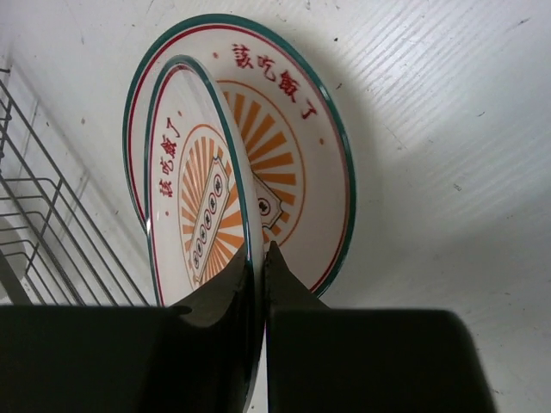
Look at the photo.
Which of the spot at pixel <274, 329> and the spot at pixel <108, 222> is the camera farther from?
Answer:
the spot at pixel <108, 222>
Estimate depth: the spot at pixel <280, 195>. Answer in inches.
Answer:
around 8.6 inches
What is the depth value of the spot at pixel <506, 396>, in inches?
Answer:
around 7.2 inches
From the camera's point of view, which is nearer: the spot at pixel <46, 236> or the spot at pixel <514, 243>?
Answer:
the spot at pixel <514, 243>
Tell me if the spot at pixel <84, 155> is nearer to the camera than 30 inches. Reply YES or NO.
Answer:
YES
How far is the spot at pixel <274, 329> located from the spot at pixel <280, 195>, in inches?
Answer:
around 7.3 inches
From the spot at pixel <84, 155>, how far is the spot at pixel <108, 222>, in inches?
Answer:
around 2.9 inches
